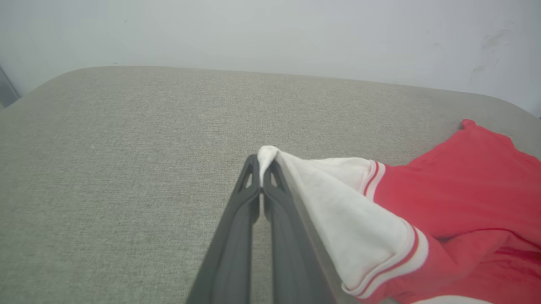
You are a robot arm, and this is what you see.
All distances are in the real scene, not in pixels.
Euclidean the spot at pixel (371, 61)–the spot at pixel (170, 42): 22.3 inches
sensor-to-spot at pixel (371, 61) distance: 23.7 inches
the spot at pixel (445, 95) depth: 17.4 inches
